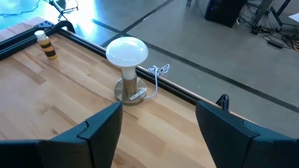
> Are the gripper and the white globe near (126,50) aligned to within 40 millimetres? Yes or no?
no
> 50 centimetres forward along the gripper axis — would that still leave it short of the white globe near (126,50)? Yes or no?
no
